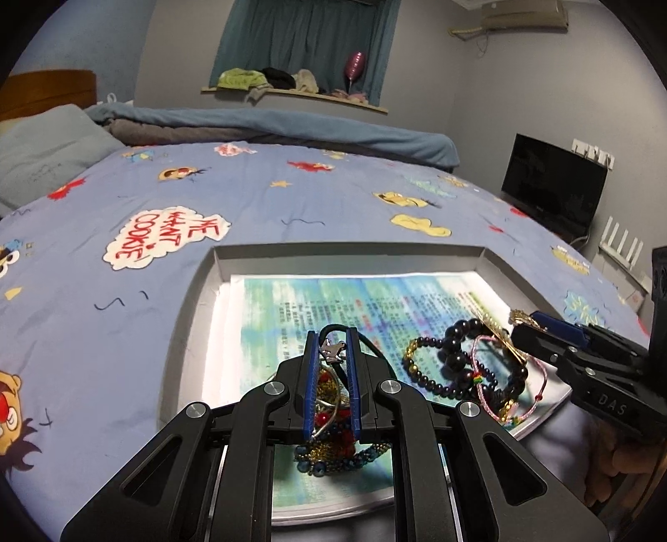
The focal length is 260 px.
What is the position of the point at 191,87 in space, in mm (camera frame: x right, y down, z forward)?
(-1155, -1526, 1420)

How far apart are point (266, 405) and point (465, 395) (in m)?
0.13

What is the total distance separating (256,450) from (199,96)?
2340 mm

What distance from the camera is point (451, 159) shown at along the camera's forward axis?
3.524 feet

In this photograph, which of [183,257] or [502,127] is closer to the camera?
[183,257]

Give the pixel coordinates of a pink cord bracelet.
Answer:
(500, 396)

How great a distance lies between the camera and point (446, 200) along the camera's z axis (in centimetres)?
58.6

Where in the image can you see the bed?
[125, 334]

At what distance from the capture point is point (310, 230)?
1.013 ft

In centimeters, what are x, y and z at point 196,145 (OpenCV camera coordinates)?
(-47.7, -45.0, 71.6)

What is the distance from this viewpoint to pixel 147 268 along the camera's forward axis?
0.20m

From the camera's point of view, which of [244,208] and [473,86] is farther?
[473,86]

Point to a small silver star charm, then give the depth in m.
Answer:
(332, 349), 0.123 m

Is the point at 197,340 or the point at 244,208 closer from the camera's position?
the point at 197,340

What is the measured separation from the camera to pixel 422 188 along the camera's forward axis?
639 mm

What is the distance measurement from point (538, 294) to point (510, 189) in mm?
1617

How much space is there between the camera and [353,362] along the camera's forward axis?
94 mm

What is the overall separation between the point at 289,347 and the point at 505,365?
168 millimetres

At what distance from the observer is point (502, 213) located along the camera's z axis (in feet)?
2.02

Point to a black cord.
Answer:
(368, 344)

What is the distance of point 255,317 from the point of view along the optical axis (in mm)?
180

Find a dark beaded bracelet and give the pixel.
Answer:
(455,355)

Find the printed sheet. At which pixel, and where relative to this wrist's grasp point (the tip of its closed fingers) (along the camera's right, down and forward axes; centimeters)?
(334,300), offset (0.1, -1.4, 7.7)
